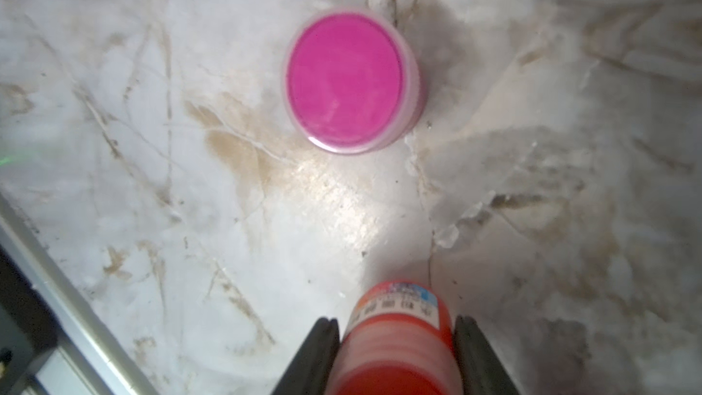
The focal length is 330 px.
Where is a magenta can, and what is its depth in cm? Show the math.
Location: (353, 83)
Edge pixels: (285, 99), (417, 62)
Apparent size = √((417 − 285)² + (99 − 62)²) = 137 px
Actual size ≈ 3.3 cm
Depth = focal length × actual size ÷ apparent size = 330 × 3.3 ÷ 137 = 7.9 cm
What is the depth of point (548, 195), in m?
0.103
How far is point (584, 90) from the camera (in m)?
0.098
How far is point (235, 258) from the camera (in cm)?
12.6
